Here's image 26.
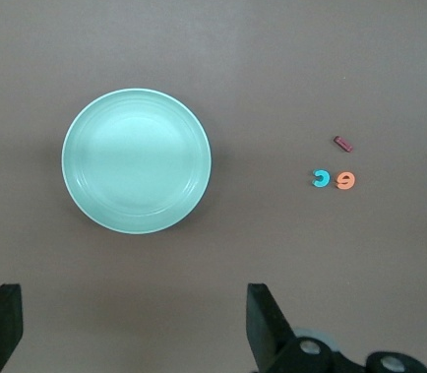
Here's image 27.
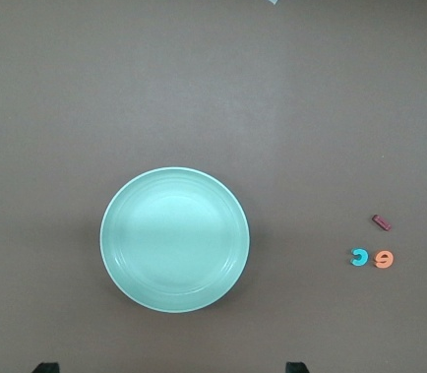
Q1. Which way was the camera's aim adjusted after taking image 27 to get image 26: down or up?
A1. down

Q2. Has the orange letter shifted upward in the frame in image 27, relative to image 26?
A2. no

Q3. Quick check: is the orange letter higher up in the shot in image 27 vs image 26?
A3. no

